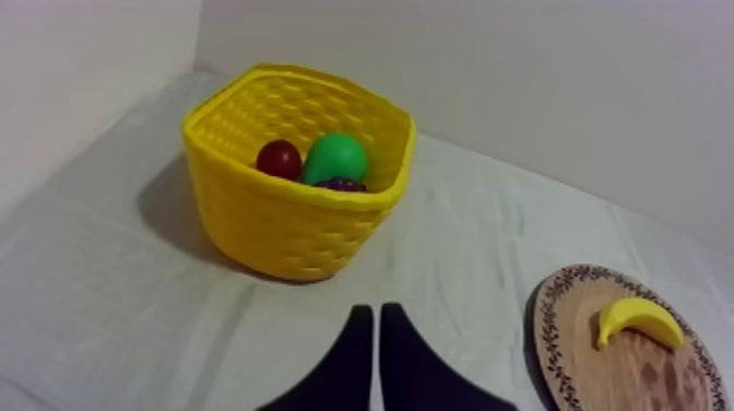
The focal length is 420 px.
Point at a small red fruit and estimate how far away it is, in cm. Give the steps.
Location: (281, 157)
Opposite edges: (259, 153), (301, 163)
Span in pixels = √((301 − 259)² + (163 − 153)²) = 43 px
Actual span ≈ 4.5 cm
Distance from the camera = focal length × actual span / span in pixels = 420 × 4.5 / 43 = 44.0 cm
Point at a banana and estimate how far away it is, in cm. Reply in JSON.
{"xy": [639, 320], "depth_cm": 39.0}
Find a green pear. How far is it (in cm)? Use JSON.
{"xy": [334, 157], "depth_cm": 42.0}
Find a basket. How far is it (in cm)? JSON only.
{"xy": [285, 219], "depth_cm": 28.8}
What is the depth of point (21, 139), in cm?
31.6
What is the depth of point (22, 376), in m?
0.206
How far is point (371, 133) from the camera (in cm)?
45.3
